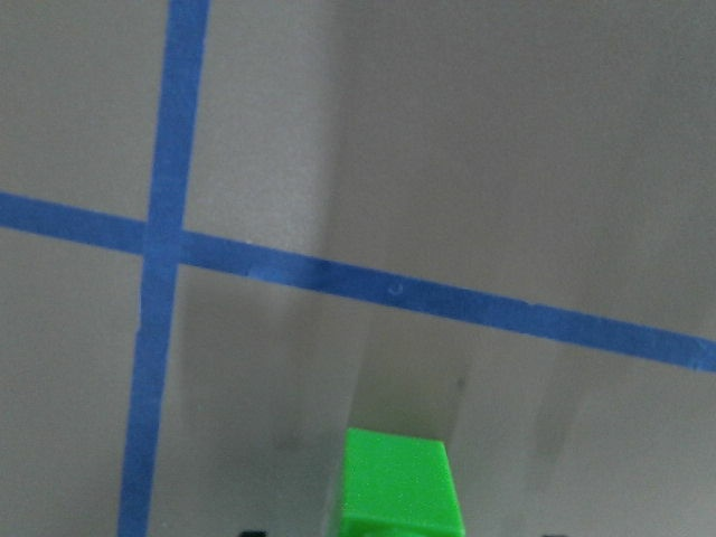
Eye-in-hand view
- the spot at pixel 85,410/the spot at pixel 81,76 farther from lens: spot at pixel 85,410
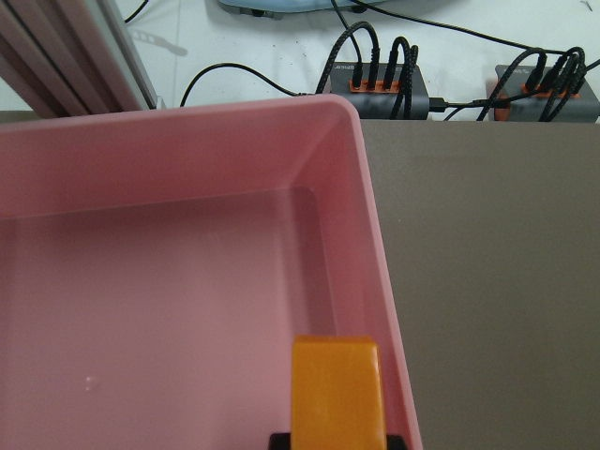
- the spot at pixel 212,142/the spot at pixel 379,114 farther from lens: spot at pixel 379,114
